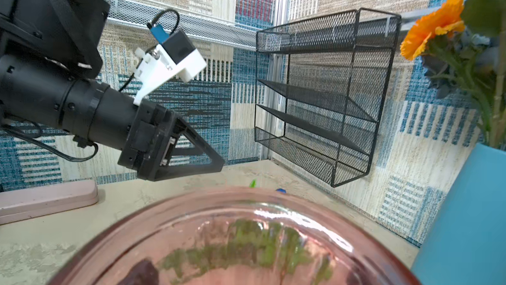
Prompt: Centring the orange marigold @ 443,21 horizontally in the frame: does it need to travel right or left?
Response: left

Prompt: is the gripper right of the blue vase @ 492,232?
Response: No.

